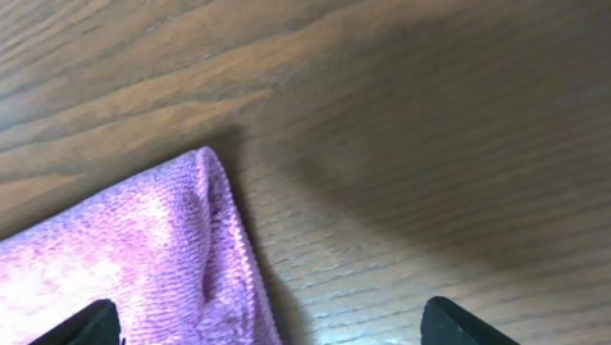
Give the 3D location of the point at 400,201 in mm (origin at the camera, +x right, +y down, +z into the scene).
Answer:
(33, 10, 149)

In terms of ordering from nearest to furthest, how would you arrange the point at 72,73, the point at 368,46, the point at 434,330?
the point at 434,330, the point at 368,46, the point at 72,73

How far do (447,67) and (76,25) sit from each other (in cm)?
17.6

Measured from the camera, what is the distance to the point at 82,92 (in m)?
0.20

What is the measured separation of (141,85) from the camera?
0.18 metres

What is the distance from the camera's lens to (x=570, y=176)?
13.6cm

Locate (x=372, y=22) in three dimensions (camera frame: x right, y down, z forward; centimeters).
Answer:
(2.4, -5.5, 15.7)

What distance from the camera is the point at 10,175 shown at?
20.5 cm

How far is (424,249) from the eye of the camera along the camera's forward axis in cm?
14.6

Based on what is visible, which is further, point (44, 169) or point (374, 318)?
point (44, 169)

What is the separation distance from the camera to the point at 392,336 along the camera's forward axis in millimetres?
146

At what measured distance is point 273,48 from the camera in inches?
6.59

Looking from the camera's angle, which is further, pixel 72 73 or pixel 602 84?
pixel 72 73

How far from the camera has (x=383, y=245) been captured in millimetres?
149

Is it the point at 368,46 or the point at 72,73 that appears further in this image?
the point at 72,73

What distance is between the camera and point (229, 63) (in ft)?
0.57

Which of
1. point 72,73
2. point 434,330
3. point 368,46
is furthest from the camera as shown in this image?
point 72,73

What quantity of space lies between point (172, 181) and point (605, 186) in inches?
5.61

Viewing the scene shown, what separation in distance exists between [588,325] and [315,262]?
85mm

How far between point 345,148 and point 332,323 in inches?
2.53

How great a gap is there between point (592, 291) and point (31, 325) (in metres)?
0.22

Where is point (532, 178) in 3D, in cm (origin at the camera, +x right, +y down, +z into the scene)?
(7.1, 0.2, 13.8)

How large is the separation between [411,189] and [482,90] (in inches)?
1.57
